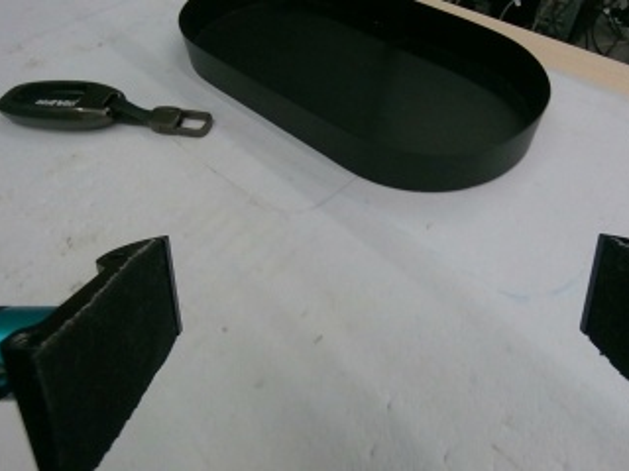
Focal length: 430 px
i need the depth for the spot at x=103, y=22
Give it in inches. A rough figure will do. 16 in.
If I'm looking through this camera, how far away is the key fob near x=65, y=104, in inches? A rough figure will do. 12 in.
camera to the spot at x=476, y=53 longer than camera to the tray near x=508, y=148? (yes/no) Yes.
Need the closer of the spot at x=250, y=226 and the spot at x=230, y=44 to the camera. The spot at x=250, y=226.
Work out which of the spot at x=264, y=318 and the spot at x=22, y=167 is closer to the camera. The spot at x=264, y=318.
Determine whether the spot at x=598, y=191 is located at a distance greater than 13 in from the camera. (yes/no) No.
